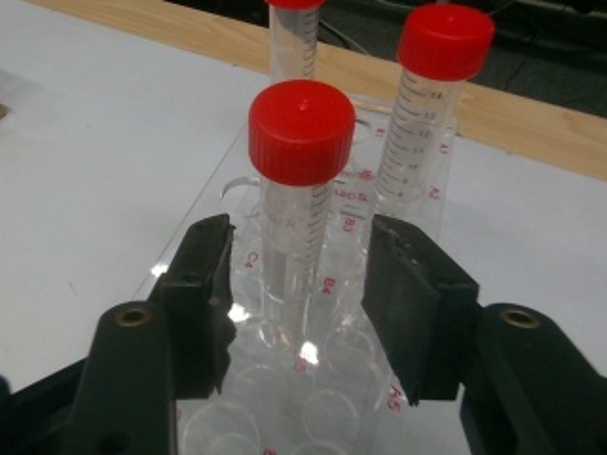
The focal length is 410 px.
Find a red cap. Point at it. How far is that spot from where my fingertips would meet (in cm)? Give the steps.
Where the fingertips would meet: at (291, 251), depth ≈ 11.2 cm
Red cap: at (300, 112), depth ≈ 7.8 cm
Forward = object depth - fingertip depth = 7.8 - 11.2 = -3.4 cm
Right of the fingertips ≈ -0.1 cm
Down from the fingertips ≈ -2.8 cm
Straight-line distance = √(forward² + right² + down²) = √((-3.4)² + (-0.1)² + (-2.8)²) = 4.4 cm
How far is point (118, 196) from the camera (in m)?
0.238
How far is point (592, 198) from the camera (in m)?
0.231
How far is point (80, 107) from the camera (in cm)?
29.0
